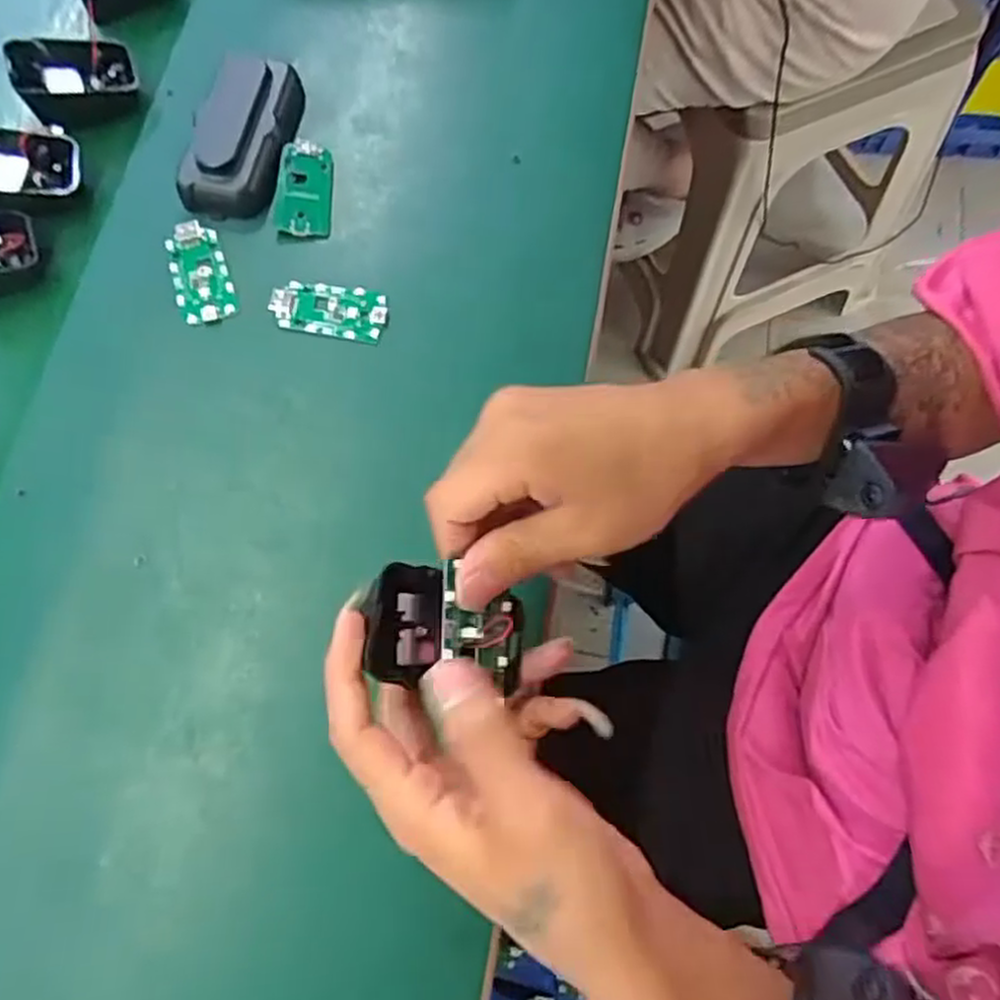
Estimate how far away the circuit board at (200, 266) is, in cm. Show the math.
Edges: (187, 221), (212, 324)
Actual size ≈ 6.1 cm
Size in pixels = √((212 - 187)² + (324 - 221)²) = 106 px
Focal length ≈ 750 px
Depth = focal length × actual size / size in pixels = 750 × 6.1 / 106 = 43.2 cm
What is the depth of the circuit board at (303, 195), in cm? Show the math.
Edges: (304, 140), (299, 239)
Actual size ≈ 5.9 cm
Size in pixels = √((304 - 299)² + (239 - 140)²) = 99 px
Depth = focal length × actual size / size in pixels = 750 × 5.9 / 99 = 44.7 cm
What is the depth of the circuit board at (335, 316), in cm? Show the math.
Edges: (269, 299), (388, 319)
Actual size ≈ 6.8 cm
Size in pixels = √((388 - 269)² + (319 - 299)²) = 121 px
Depth = focal length × actual size / size in pixels = 750 × 6.8 / 121 = 42.1 cm
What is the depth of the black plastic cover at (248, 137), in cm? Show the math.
Edges: (268, 59), (215, 218)
Actual size ≈ 9.9 cm
Size in pixels = √((268 - 215)² + (218 - 59)²) = 168 px
Depth = focal length × actual size / size in pixels = 750 × 9.9 / 168 = 44.2 cm
